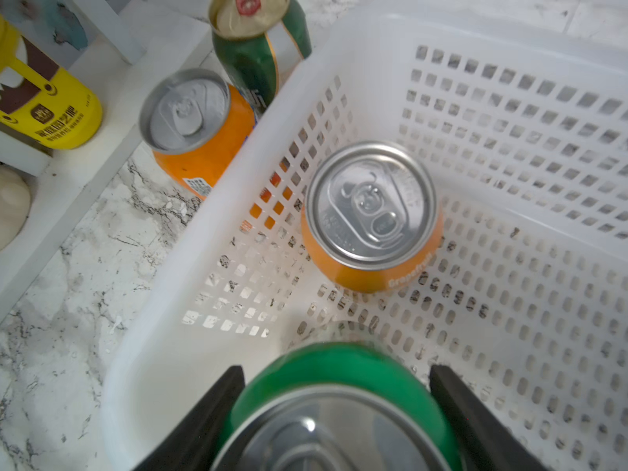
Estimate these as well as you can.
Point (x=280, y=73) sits 17.1 centimetres from the camera.
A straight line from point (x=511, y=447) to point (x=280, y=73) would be 19.4 centimetres long.
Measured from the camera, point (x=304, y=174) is 15.7 centimetres away.
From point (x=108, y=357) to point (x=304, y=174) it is 23.4 centimetres.
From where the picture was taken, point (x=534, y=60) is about 13.4 centimetres away.
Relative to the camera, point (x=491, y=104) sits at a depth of 16.0 centimetres.
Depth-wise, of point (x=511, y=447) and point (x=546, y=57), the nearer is point (x=511, y=447).
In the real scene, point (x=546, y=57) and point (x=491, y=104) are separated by 3.3 centimetres, point to point.
